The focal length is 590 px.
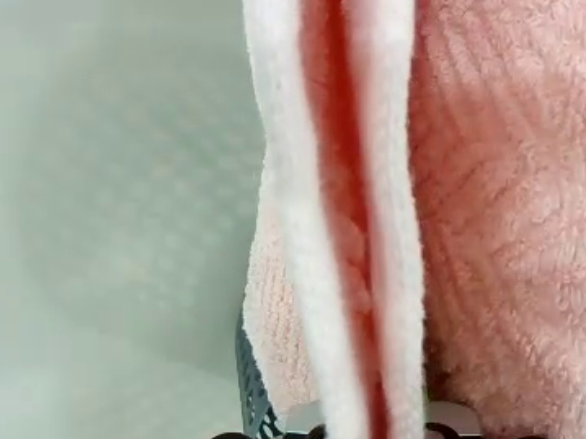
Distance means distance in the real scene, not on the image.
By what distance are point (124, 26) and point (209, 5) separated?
70mm

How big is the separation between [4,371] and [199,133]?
11.43 inches

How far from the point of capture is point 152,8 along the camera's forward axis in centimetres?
44.1

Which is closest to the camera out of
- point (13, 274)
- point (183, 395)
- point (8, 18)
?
point (8, 18)

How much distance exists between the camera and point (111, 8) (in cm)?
43.3

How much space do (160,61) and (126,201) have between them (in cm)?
11.9

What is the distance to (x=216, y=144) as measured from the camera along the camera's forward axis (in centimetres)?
48.8

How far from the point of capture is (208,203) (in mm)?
502

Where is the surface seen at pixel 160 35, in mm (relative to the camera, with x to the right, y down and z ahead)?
(-107, -145, 449)

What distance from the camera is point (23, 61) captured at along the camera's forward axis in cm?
42.8

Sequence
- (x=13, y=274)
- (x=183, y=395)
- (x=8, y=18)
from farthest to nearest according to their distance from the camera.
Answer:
(x=183, y=395) → (x=13, y=274) → (x=8, y=18)

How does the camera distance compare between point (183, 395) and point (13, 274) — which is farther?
point (183, 395)

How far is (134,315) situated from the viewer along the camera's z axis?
1.698 feet

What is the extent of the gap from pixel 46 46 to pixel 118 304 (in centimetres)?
22.8

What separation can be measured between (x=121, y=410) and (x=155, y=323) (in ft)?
0.336

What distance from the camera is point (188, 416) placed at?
0.564m

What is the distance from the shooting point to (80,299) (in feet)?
1.642

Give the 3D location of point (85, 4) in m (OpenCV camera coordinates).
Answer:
(-0.166, -0.167, 0.427)

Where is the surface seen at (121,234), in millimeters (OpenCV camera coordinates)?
(-146, 12, 491)

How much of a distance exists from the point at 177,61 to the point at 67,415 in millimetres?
348

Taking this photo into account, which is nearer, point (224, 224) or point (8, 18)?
point (8, 18)

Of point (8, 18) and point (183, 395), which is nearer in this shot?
point (8, 18)

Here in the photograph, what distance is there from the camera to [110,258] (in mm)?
496
